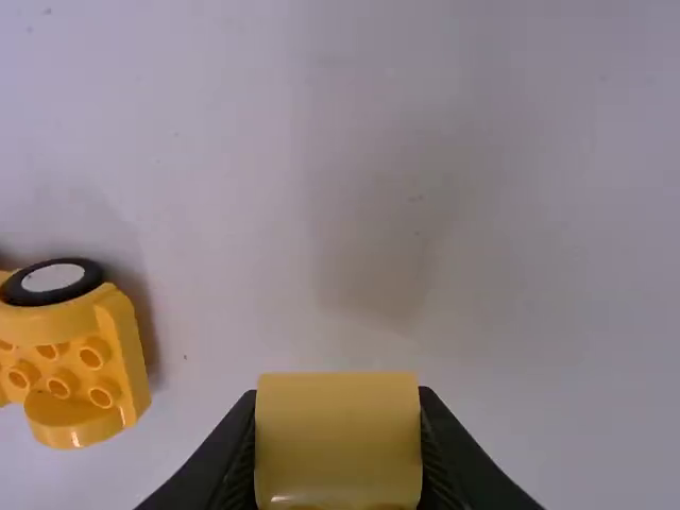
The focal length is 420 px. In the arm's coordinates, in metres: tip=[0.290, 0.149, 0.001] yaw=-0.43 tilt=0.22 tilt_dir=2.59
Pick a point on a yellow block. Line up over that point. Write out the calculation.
Yellow block: pixel (338, 440)
Where the gripper would land: (344, 412)
Error right in the picture ≈ 0.002 m
Error up in the picture ≈ 0.010 m (as if seen from straight overhead; perspective puts the point's pixel below the landing spot)
Picture right, in the arm's axes = (cos(yaw), sin(yaw)) = (cos(-0.43), sin(-0.43)) = (0.909, -0.417)
Picture up, in the arm's axes = (-sin(yaw), cos(yaw)) = (0.417, 0.909)
Move = error right · picture right + error up · picture up = 0.002 · (0.909, -0.417) + 0.010 · (0.417, 0.909) = (0.006, 0.008) m
Goal = tip + move = (0.290, 0.149) + (0.006, 0.008) = (0.296, 0.157) m
Length of the move = √(0.006² + 0.008²) = 0.010 m
Already lined up (within 0.02 m)? 0.010 < 0.02, so yes
